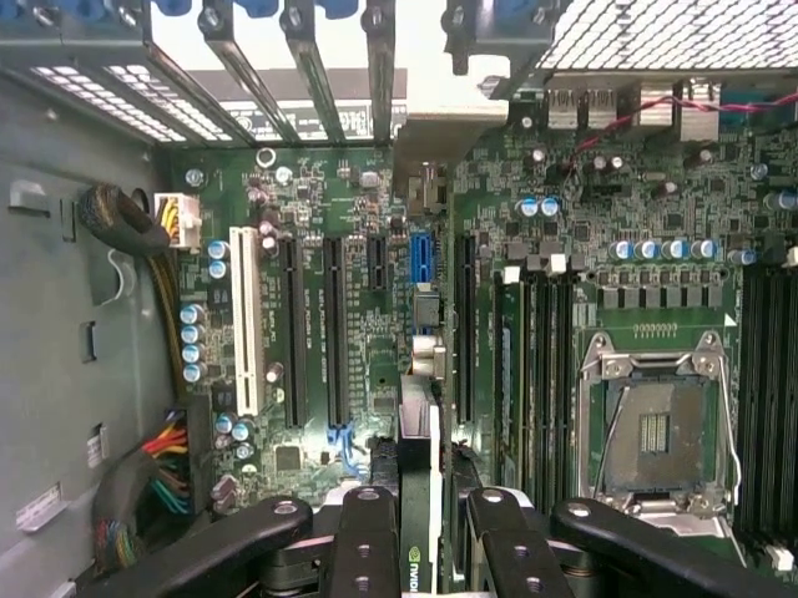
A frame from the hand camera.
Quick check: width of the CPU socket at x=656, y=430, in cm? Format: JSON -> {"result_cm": 7.8}
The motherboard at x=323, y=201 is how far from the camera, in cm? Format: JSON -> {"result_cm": 23.2}
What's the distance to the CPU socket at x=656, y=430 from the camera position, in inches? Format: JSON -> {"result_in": 9.6}
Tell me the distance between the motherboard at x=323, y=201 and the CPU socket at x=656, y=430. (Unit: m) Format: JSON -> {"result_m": 0.200}
